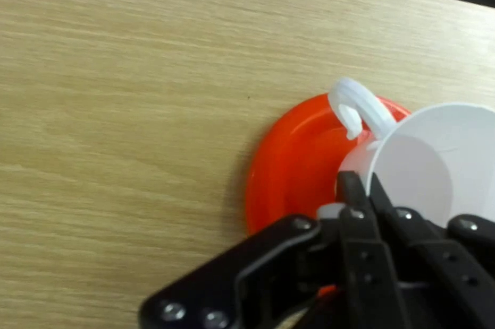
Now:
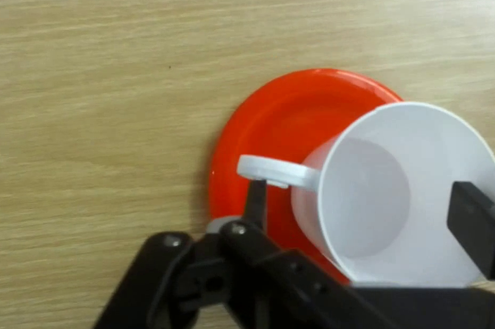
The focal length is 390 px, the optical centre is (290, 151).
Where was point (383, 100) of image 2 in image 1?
hidden
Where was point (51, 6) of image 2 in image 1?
[157, 19]
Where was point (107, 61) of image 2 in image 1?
[194, 79]
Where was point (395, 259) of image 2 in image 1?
hidden
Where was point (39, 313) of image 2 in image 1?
[69, 304]
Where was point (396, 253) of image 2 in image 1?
hidden
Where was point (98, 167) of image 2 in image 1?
[162, 174]
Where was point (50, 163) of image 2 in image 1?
[119, 159]
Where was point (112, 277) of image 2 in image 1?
[149, 283]
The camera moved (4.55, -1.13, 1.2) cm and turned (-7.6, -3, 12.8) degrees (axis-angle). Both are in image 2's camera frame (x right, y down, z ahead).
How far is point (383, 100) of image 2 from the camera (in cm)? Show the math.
In image 1: hidden, so can't triangulate
Depth ≈ 22.4 cm
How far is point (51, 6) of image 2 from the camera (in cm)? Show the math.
In image 1: (157, 19)
Lens distortion: small
Without the rotation = (157, 19) rotated by (7.6, 3, -12.8) degrees = (141, -6)
Shift in x = 141 − 51 = 90 px
Pixels from centre = 141 − 290 = -149 px
Depth = (focal length × move right − pixels from centre × move ahead) ÷ shift = (390 × 4.55 − (-149) × 1.2) ÷ 90 = (1774.5 − (-178.8)) ÷ 90 = 1953.3 ÷ 90 = 21.7 cm
